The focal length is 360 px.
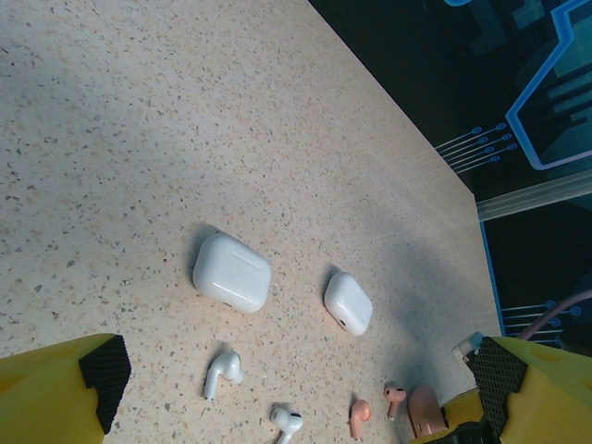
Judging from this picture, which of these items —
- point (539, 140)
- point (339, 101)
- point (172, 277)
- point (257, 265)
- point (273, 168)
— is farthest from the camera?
point (539, 140)

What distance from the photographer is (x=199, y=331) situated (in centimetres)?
23.4

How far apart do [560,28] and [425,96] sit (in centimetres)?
20.3

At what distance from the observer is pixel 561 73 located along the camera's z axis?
0.58 m

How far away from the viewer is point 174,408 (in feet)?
0.68

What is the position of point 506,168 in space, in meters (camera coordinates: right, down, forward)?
(0.471, -0.118, 0.799)

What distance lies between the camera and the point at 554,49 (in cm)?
54.9

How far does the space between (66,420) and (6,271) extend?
5.24 inches

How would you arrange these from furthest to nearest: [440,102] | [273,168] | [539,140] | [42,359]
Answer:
[539,140] → [440,102] → [273,168] → [42,359]

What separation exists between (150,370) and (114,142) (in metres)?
0.14

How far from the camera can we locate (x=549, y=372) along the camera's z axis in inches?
2.76

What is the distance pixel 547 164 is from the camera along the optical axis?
2.541 feet

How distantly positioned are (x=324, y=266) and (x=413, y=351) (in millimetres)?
184

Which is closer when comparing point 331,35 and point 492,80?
point 331,35

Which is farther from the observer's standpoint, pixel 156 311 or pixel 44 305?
pixel 156 311

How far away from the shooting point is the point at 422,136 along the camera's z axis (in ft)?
2.33

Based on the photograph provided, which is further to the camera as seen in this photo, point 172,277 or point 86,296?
point 172,277

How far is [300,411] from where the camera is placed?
27.8cm

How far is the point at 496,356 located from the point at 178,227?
20.7 centimetres

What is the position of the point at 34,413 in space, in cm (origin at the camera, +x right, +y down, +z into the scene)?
(-4.7, 3.4, 6.4)

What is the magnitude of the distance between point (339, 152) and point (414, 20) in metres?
0.25

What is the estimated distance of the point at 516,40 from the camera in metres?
0.54

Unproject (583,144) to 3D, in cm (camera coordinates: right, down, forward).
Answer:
(58.0, -15.5, 71.9)
